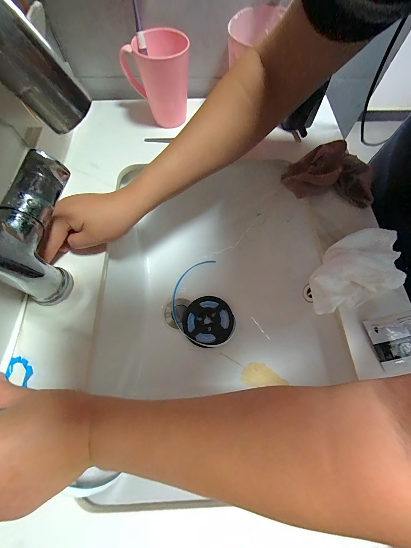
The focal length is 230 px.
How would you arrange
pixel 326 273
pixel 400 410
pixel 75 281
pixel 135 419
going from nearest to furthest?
pixel 400 410 < pixel 135 419 < pixel 326 273 < pixel 75 281

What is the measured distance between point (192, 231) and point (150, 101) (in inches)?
8.83

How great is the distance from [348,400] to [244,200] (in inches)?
14.38

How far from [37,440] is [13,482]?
2.8 centimetres

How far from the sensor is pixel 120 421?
0.21m

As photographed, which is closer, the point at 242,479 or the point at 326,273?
the point at 242,479

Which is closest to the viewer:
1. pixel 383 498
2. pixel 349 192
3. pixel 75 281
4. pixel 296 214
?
pixel 383 498

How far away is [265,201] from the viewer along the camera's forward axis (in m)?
0.44

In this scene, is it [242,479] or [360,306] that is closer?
[242,479]

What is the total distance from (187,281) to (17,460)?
0.33m

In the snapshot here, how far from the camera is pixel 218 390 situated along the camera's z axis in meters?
0.36

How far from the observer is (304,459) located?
0.14 m

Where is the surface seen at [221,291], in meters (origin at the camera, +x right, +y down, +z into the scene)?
(0.031, 0.035, 0.456)

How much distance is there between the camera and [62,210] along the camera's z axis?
26.8 centimetres

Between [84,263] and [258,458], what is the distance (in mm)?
293

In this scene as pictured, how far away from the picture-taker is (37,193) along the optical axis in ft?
0.77

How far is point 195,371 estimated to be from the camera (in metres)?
0.39

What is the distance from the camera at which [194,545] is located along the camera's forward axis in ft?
0.69

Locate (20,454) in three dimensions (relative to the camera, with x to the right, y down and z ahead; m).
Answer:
(-0.146, 0.143, 0.180)

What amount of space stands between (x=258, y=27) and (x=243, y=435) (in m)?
0.57

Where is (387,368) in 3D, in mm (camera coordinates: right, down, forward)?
(205, 107, 257)

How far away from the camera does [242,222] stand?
0.46 metres
